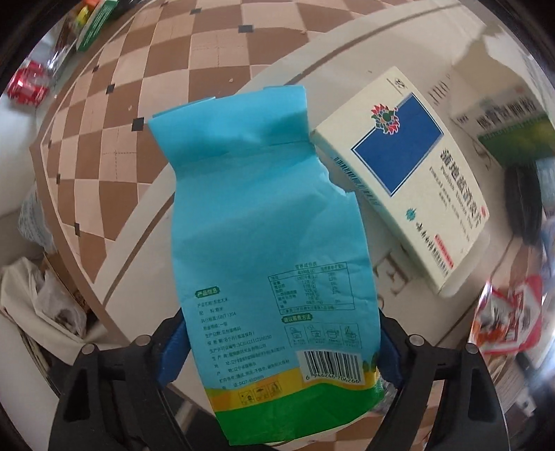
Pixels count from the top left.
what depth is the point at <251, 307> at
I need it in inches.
3.3 inches
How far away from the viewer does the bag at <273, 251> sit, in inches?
3.4 inches
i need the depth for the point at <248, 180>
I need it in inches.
3.8 inches
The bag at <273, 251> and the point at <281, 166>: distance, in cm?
3.9 centimeters
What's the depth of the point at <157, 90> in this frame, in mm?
447 millimeters
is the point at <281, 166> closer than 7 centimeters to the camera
no
